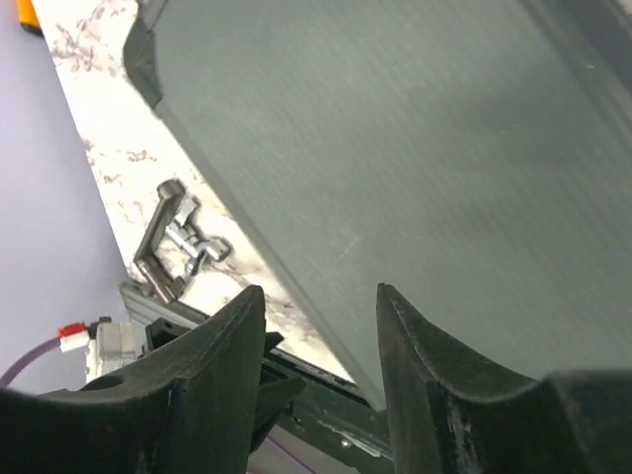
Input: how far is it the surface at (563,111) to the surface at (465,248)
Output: about 7.7 cm
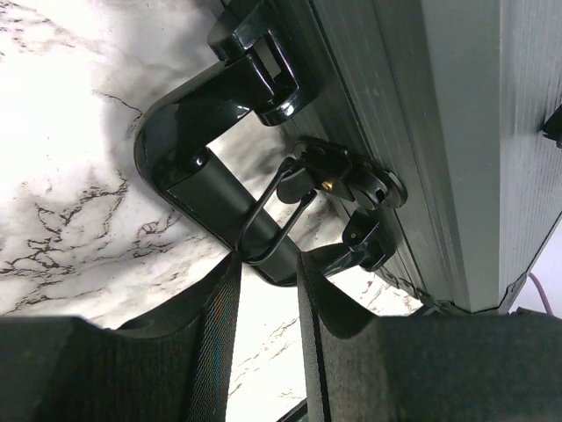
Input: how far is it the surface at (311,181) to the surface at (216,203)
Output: about 4.6 cm
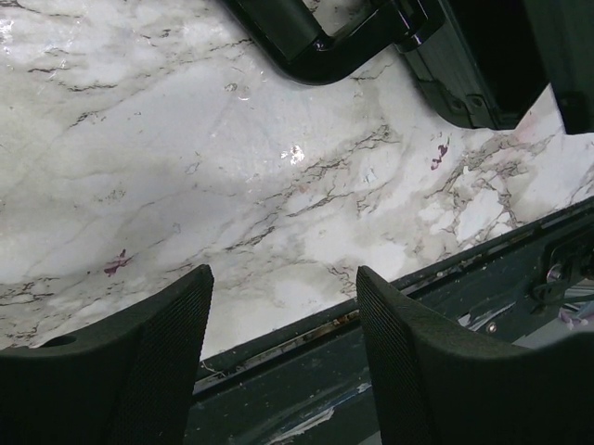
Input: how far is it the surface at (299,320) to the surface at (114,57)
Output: about 18.2 cm
